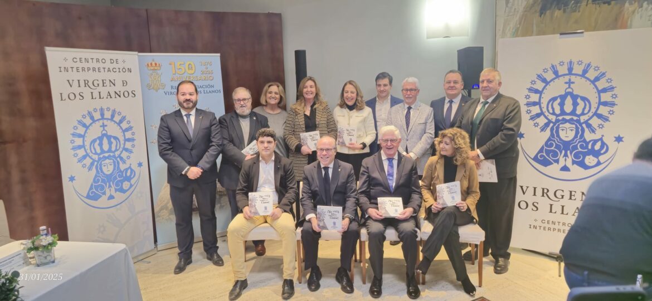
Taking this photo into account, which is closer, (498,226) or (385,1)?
(498,226)

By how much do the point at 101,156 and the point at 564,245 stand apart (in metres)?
3.52

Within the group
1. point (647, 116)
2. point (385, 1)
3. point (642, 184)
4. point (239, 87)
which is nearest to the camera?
point (642, 184)

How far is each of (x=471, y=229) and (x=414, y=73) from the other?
7.96ft

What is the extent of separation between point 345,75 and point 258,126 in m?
1.70

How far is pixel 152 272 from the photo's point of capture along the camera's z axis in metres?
3.64

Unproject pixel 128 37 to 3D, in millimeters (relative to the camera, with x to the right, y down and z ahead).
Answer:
(-1877, -1078, 3816)

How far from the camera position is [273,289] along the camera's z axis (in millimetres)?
3236

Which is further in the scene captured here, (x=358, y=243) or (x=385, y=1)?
(x=385, y=1)

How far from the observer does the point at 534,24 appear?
3977 mm

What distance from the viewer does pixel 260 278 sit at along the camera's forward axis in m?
3.45

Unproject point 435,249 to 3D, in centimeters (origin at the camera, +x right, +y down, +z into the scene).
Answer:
(85, 76, 310)

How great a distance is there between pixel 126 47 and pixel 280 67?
1.67 metres

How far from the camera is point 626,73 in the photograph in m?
3.04

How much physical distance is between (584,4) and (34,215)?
505 cm

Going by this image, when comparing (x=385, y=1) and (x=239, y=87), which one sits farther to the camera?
(x=385, y=1)

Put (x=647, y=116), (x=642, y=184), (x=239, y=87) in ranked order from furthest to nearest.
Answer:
(x=239, y=87) > (x=647, y=116) > (x=642, y=184)

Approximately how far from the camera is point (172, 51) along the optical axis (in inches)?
163

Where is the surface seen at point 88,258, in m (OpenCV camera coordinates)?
(-1.29, 0.59, 2.19)

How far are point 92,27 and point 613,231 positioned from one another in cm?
398

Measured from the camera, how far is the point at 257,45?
463cm

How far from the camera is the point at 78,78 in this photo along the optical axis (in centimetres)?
331

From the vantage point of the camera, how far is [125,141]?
366cm
